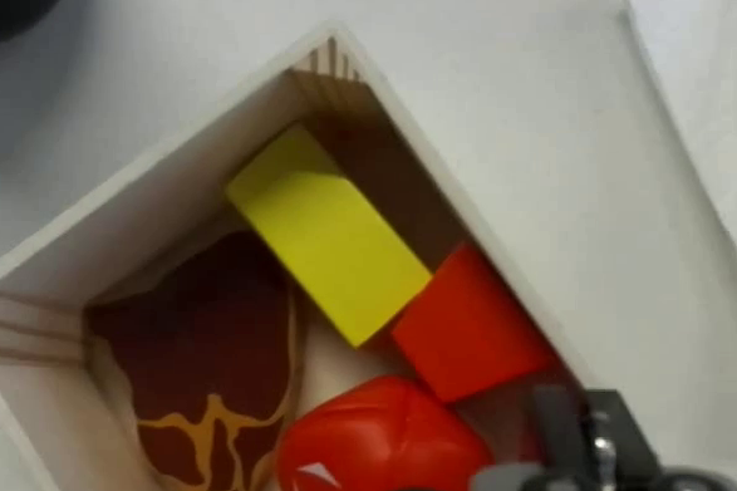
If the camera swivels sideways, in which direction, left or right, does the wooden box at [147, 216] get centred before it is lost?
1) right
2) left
2)

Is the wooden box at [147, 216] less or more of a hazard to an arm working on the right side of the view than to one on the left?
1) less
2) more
1)

